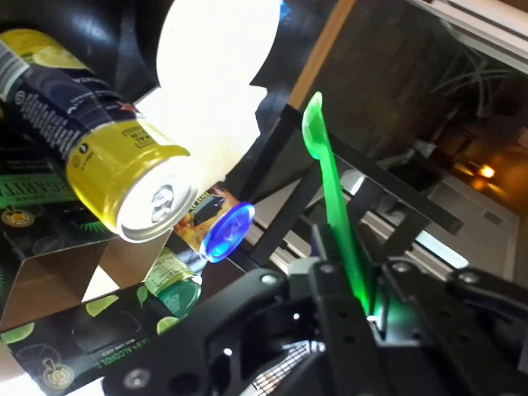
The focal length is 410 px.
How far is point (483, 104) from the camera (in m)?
5.315
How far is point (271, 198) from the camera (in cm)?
326.4
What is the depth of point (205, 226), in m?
0.468
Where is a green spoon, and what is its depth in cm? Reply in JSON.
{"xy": [335, 210], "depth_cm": 16.6}
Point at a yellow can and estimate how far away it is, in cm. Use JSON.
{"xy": [134, 180], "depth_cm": 18.8}
